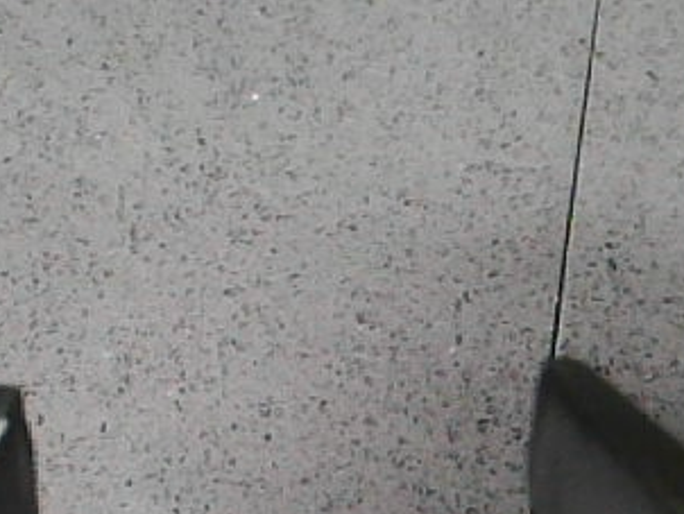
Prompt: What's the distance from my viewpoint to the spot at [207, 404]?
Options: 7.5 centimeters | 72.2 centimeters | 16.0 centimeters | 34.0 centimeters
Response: 34.0 centimeters

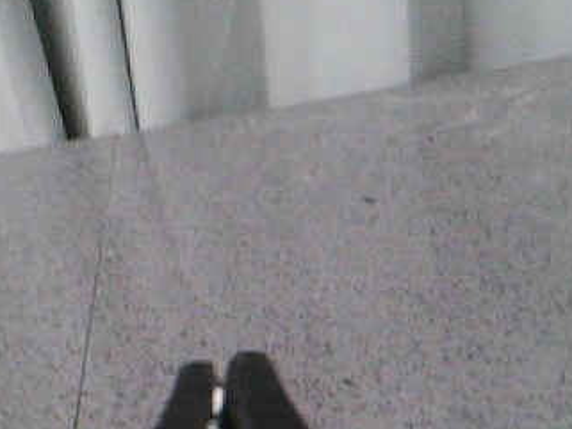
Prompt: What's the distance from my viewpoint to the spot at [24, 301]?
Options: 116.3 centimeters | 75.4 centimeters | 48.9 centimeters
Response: 48.9 centimeters

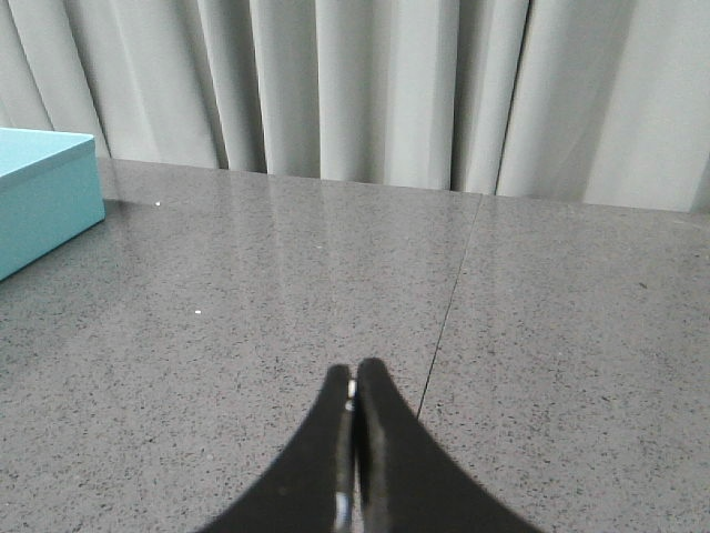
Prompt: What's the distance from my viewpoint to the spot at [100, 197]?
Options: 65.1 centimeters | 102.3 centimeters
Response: 65.1 centimeters

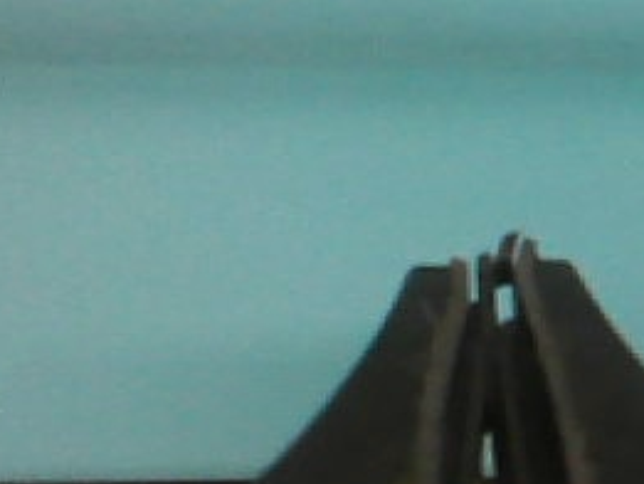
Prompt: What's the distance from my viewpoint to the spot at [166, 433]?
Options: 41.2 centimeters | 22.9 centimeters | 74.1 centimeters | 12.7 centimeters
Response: 22.9 centimeters

